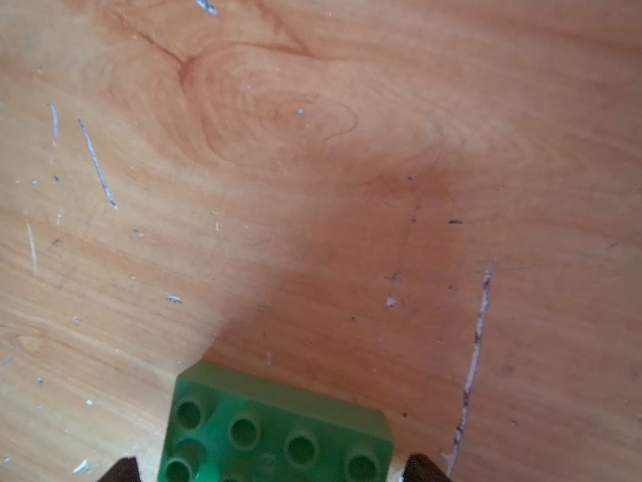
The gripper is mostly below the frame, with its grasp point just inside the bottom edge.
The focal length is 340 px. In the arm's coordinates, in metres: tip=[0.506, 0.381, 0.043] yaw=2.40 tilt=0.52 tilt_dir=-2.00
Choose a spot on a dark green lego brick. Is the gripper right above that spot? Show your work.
Dark green lego brick: at (282, 451)
Going straight down, the gripper lands at: (276, 475)
Error right in the image: about 0.002 m
Error up in the image: about 0.008 m
Image right, in the arm's axes = (cos(yaw), sin(yaw)) = (cos(2.40), sin(2.40)) = (-0.737, 0.675)
Image up, in the arm's axes = (-sin(yaw), cos(yaw)) = (-0.675, -0.737)
Move = error right * image right + error up * image up = 0.002 * (-0.737, 0.675) + 0.008 * (-0.675, -0.737) = (-0.007, -0.005) m
Target = tip + move = (0.506, 0.381) + (-0.007, -0.005) = (0.499, 0.376) m
Length of the move = sqrt((-0.007)^2 + (-0.005)^2) = 0.009 m
Lined up (within 0.02 m)? 0.009 < 0.02, so yes
